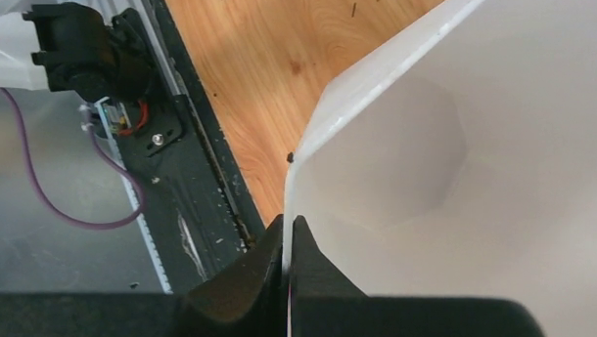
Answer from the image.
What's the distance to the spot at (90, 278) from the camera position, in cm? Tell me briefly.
The spot at (90, 278) is at a depth of 57.5 cm.
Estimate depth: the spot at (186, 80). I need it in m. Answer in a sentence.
Measured from the camera, the spot at (186, 80) is 0.537 m away.
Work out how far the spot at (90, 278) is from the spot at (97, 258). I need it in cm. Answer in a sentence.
The segment joining the spot at (90, 278) and the spot at (97, 258) has a length of 3.0 cm.
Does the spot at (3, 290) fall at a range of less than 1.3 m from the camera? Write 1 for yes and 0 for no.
1
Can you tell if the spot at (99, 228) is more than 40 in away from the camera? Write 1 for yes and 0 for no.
0
